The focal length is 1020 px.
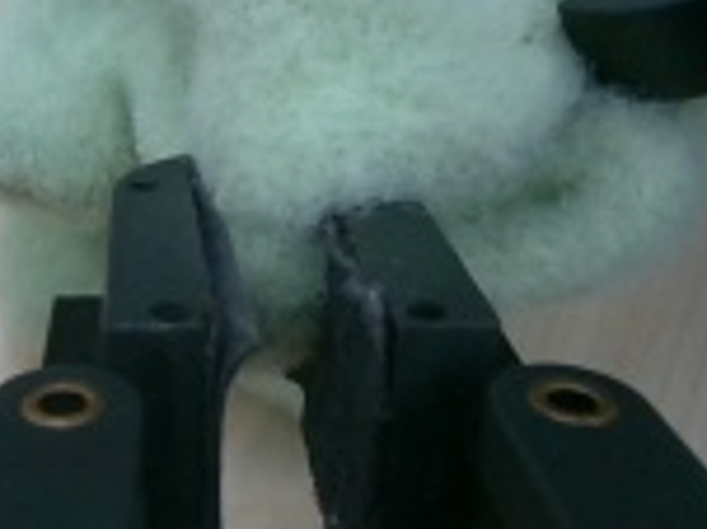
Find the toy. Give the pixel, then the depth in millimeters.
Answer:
[306,2], 82 millimeters

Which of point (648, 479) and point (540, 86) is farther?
point (540, 86)

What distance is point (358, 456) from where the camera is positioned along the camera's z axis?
0.08 metres

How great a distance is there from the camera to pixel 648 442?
66 mm

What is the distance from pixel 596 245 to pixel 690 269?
0.08 metres

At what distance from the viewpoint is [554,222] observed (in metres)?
0.11

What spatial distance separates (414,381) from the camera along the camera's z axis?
73 millimetres

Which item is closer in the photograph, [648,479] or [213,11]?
[648,479]

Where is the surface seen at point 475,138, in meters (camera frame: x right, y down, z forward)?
(0.010, -0.011, 0.088)

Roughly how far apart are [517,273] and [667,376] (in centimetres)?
7.8

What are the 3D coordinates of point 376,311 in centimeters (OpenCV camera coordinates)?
(0.1, 0.3, 7.4)

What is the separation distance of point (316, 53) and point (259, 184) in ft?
0.04

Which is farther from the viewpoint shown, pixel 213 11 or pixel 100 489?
pixel 213 11

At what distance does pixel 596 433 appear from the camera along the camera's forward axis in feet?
0.22

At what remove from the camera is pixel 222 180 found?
0.08 m

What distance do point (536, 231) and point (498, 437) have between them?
0.04 metres

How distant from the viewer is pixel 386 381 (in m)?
0.07

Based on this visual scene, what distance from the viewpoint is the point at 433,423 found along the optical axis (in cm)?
7.4
